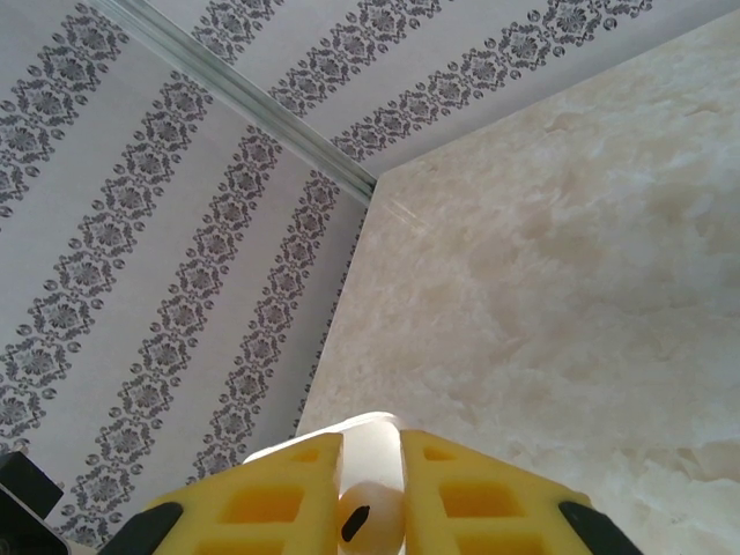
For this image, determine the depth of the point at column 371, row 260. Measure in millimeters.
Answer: 732
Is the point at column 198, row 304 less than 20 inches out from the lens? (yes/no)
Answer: no
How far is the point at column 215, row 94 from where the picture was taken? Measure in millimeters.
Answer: 731
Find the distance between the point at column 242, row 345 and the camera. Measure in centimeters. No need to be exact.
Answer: 71
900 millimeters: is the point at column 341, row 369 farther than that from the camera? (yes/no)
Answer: no
